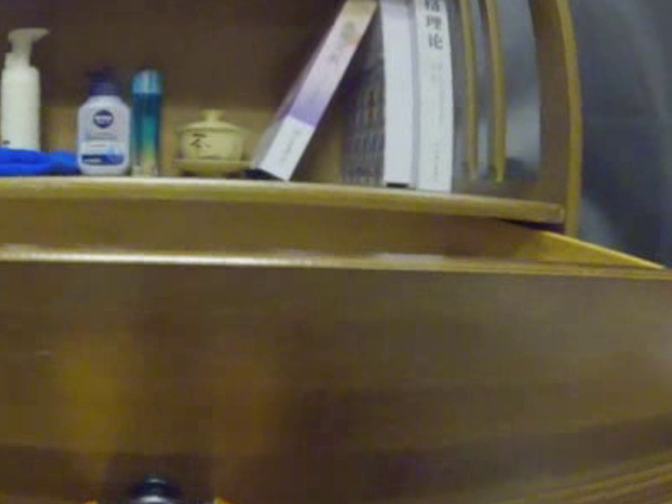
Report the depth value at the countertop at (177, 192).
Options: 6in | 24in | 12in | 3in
12in
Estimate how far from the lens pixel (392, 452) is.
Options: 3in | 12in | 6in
6in
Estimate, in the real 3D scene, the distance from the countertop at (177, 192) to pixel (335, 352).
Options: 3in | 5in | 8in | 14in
8in
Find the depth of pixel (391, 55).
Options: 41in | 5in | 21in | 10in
21in
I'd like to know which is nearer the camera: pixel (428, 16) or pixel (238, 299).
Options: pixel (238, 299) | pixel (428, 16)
pixel (238, 299)
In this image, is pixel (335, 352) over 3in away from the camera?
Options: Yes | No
Yes
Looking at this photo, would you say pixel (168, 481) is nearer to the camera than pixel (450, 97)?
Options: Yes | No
Yes
